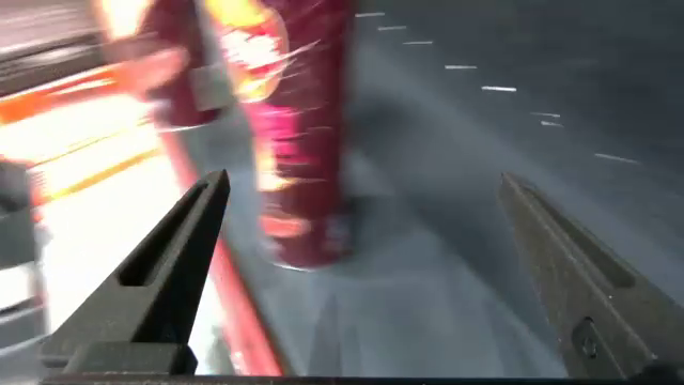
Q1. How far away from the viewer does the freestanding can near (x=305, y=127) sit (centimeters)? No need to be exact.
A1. 18 centimeters

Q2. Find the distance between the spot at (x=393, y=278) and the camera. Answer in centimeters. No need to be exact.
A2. 26 centimeters

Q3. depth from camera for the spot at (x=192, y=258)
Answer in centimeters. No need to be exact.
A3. 9 centimeters

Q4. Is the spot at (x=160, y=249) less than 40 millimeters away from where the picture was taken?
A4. No

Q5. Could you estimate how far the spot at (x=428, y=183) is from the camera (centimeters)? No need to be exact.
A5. 33 centimeters

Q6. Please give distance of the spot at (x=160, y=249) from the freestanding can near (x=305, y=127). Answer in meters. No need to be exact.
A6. 0.10 meters

